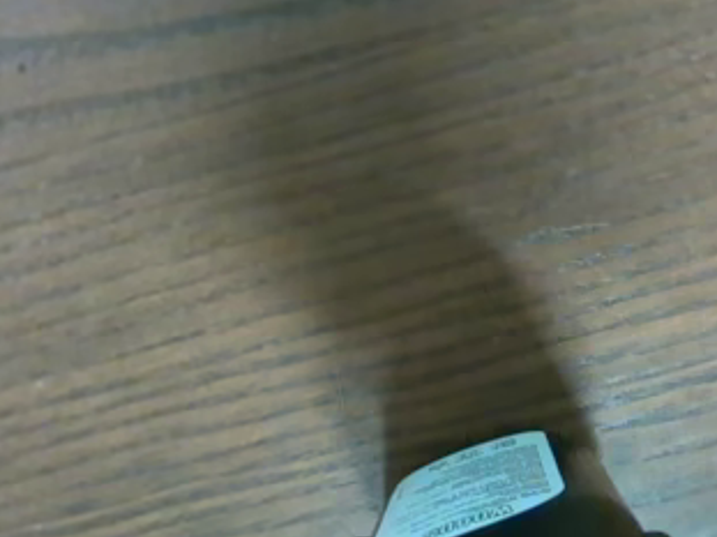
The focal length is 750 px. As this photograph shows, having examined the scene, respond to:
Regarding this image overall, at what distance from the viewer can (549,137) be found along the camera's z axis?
173 mm

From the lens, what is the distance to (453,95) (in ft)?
0.581

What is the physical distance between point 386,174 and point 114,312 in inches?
2.87

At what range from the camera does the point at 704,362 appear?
16.5 centimetres

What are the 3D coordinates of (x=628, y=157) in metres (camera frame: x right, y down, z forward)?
(0.063, -0.026, 0.170)

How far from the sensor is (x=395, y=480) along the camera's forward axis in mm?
178

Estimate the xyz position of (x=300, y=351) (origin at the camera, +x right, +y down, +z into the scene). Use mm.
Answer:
(-13, 20, 182)

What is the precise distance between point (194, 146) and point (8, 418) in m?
0.080

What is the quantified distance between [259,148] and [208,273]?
0.032 meters

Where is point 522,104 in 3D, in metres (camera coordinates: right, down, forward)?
(0.039, -0.038, 0.174)

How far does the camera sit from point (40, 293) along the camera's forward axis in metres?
0.194

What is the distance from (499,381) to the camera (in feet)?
0.571

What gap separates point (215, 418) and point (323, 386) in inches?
1.07

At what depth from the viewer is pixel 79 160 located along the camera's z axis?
19.3 cm

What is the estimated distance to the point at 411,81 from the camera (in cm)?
17.9

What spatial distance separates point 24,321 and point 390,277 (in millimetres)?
89

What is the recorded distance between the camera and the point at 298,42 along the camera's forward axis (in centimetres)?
18.4

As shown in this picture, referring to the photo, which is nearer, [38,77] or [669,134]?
[669,134]

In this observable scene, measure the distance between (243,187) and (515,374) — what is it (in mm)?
78

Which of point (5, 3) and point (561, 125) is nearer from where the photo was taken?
point (561, 125)
